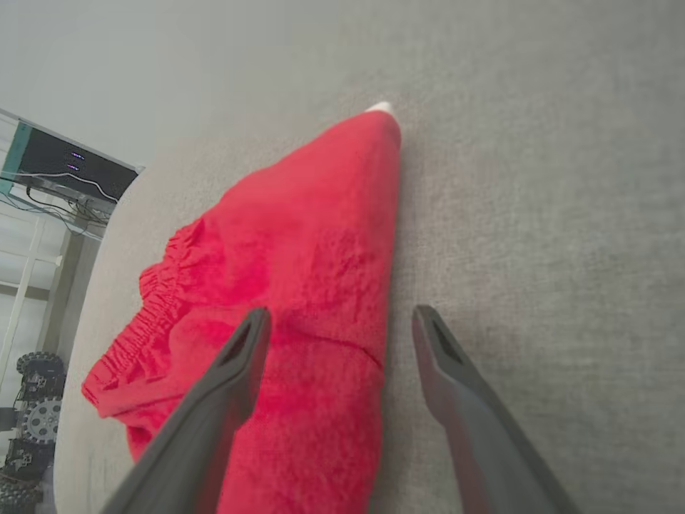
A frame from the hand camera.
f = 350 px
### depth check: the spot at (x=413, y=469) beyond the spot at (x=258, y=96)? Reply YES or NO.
NO

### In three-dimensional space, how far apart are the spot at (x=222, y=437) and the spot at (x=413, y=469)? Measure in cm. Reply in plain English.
Somewhere around 7 cm.

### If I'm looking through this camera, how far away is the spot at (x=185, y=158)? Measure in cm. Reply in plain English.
About 37 cm.

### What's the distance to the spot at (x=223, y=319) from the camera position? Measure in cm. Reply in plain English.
About 15 cm.

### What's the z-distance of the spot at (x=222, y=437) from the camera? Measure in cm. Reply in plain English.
Maybe 7 cm.

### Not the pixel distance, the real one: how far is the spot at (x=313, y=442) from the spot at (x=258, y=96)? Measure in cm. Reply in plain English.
Best guess: 26 cm.

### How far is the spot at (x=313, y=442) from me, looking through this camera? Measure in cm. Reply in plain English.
Around 11 cm.

